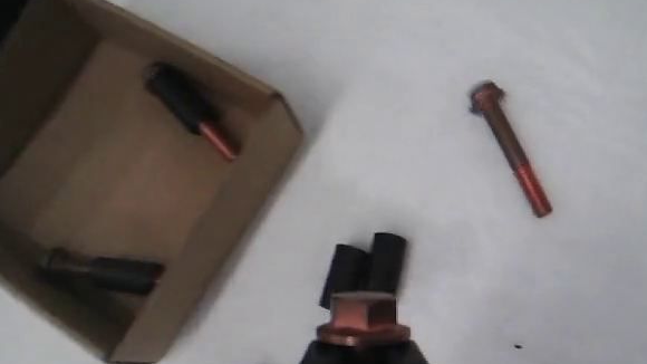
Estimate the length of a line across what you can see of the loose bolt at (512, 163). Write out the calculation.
Real size ≈ 7.9 cm
Edge pixels: (480, 84), (533, 213)
Size in pixels = √((533 - 480)² + (213 - 84)²) = 139 px
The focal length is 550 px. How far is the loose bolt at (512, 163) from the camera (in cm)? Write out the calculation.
Depth = focal length × real size / size in pixels = 550 × 7.9 / 139 = 31.3 cm
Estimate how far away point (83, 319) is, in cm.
28.3
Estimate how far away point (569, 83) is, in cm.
31.4
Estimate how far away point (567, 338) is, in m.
0.285
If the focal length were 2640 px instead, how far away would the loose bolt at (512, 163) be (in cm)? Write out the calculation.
Depth = focal length × real size / size in pixels = 2640 × 7.9 / 139 = 150.0 cm
